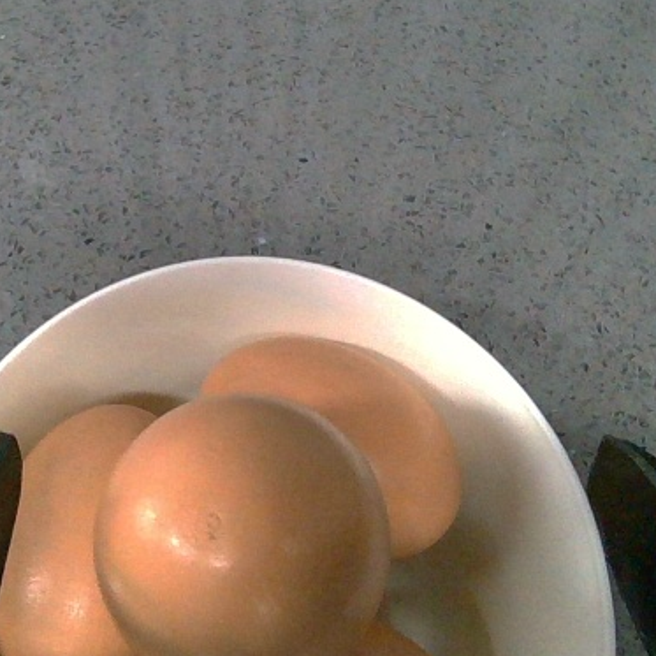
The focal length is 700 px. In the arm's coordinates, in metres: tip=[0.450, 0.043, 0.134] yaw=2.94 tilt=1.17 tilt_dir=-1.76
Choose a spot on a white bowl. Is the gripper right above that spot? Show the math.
White bowl: at (152, 335)
Spot straight below the gripper: (291, 457)
Error right in the picture ≈ -0.026 m
Error up in the picture ≈ 0.040 m
Picture right, in the arm's axes = (cos(yaw), sin(yaw)) = (cos(2.94), sin(2.94)) = (-0.980, 0.200)
Picture up, in the arm's axes = (-sin(yaw), cos(yaw)) = (-0.200, -0.980)
Move = error right × picture right + error up × picture up = -0.026 × (-0.980, 0.200) + 0.040 × (-0.200, -0.980) = (0.017, -0.044) m
Goal = tip + move = (0.450, 0.043) + (0.017, -0.044) = (0.467, -0.001) m
Length of the move = √(0.017² + (-0.044)²) = 0.047 m
Lined up (within 0.02 m)? 0.047 ≥ 0.02, so no
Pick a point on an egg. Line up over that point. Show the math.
Egg: at (241, 530)
Spot straight below the gripper: (291, 457)
Error right in the picture ≈ -0.007 m
Error up in the picture ≈ -0.014 m
Picture right, in the arm's axes = (cos(yaw), sin(yaw)) = (cos(2.94), sin(2.94)) = (-0.980, 0.200)
Picture up, in the arm's axes = (-sin(yaw), cos(yaw)) = (-0.200, -0.980)
Move = error right × picture right + error up × picture up = -0.007 × (-0.980, 0.200) + (-0.014) × (-0.200, -0.980) = (0.010, 0.012) m
Goal = tip + move = (0.450, 0.043) + (0.010, 0.012) = (0.460, 0.055) m
Length of the move = √(0.010² + 0.012²) = 0.016 m
Lined up before moving (within 0.02 m)? 0.016 < 0.02, so yes
